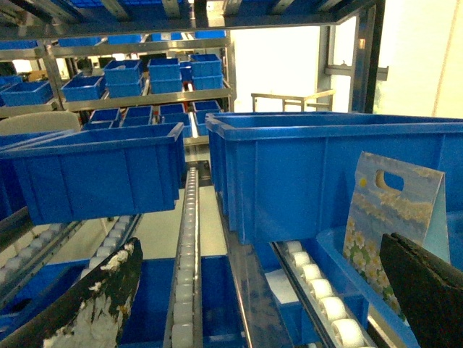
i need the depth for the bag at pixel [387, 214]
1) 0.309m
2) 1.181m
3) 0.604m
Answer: 1) 0.309m
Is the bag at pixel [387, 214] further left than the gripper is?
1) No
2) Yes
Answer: 1) No
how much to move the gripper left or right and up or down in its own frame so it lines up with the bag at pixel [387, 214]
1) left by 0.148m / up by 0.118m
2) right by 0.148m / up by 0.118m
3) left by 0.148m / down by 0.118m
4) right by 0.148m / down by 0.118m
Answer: 4) right by 0.148m / down by 0.118m
